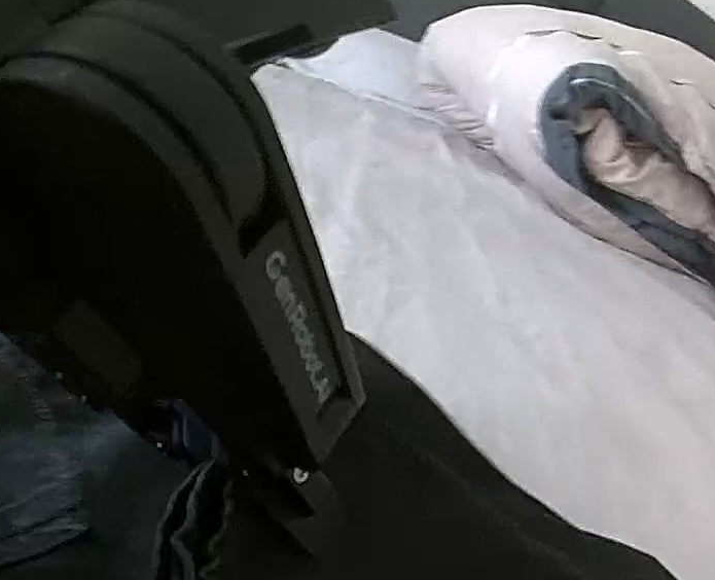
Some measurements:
Check if the spot at (x=713, y=432) is closer to camera than the sheet seen at (x=585, y=396). (Use "absent" if it's out of view.) no
